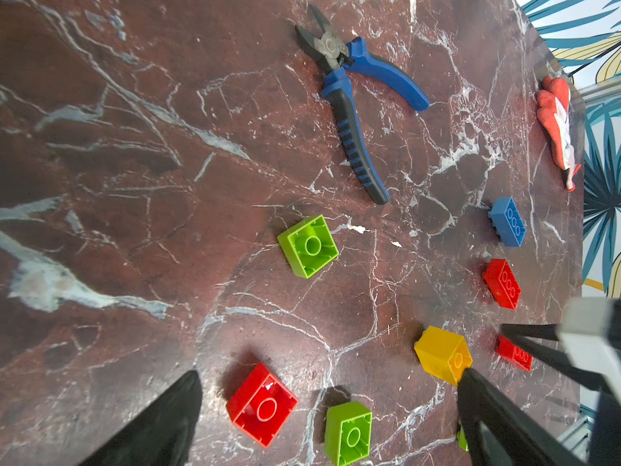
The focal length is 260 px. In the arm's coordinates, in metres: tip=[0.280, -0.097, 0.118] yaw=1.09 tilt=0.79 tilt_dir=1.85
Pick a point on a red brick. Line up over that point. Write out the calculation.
Red brick: at (262, 405)
Where the gripper would land: (241, 316)
Gap right in the picture ≈ 0.009 m
Gap up in the picture ≈ -0.052 m
Picture right, in the arm's axes = (cos(yaw), sin(yaw)) = (cos(1.09), sin(1.09)) = (0.462, 0.887)
Picture up, in the arm's axes = (-sin(yaw), cos(yaw)) = (-0.887, 0.462)
Move = gap right × picture right + gap up × picture up = 0.009 × (0.462, 0.887) + (-0.052) × (-0.887, 0.462) = (0.050, -0.016) m
New position = tip + move = (0.280, -0.097) + (0.050, -0.016) = (0.330, -0.113) m
Distance to move = √(0.050² + (-0.016)²) = 0.052 m
Already lined up (within 0.02 m)? 0.052 ≥ 0.02, so no
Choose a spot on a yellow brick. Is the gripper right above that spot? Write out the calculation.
Yellow brick: at (444, 354)
Where the gripper would land: (241, 316)
Gap right in the picture ≈ 0.178 m
Gap up in the picture ≈ -0.052 m
Picture right, in the arm's axes = (cos(yaw), sin(yaw)) = (cos(1.09), sin(1.09)) = (0.462, 0.887)
Picture up, in the arm's axes = (-sin(yaw), cos(yaw)) = (-0.887, 0.462)
Move = gap right × picture right + gap up × picture up = 0.178 × (0.462, 0.887) + (-0.052) × (-0.887, 0.462) = (0.128, 0.134) m
New position = tip + move = (0.280, -0.097) + (0.128, 0.134) = (0.408, 0.037) m
Distance to move = √(0.128² + 0.134²) = 0.185 m
Lined up (within 0.02 m)? 0.185 ≥ 0.02, so no
